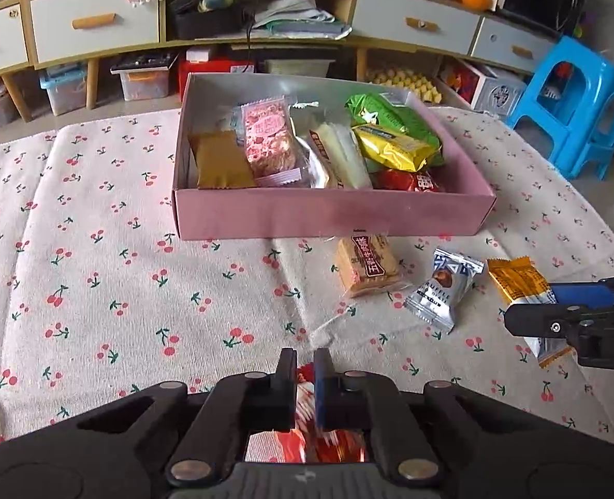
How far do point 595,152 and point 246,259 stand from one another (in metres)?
1.42

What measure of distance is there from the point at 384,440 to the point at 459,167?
1.050 feet

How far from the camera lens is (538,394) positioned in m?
0.22

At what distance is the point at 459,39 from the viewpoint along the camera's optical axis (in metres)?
1.12

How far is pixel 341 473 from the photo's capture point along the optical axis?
0.192 ft

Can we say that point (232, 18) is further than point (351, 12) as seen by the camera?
No

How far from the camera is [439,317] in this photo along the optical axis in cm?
24.7

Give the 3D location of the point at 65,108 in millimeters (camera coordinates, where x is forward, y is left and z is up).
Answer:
(959, 737, 442)

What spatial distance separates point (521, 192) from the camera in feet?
1.28

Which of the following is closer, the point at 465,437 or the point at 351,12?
the point at 465,437

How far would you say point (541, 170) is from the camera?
419mm

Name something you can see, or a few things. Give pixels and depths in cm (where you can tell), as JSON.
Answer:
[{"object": "biscuit pack", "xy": [367, 265], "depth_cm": 25.0}, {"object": "blue plastic stool", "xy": [576, 102]}, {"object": "pink box", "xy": [333, 219], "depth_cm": 27.4}, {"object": "silver packet", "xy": [444, 289], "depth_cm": 25.2}, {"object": "red snack packet", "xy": [307, 439]}]

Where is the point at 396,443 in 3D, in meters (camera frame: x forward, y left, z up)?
(0.067, -0.017, -0.037)

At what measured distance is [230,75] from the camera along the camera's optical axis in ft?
1.19

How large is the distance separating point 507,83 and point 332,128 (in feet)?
4.37

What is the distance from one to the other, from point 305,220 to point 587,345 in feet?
0.64

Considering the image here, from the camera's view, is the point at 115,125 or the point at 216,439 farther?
the point at 115,125

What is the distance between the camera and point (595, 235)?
1.141 feet
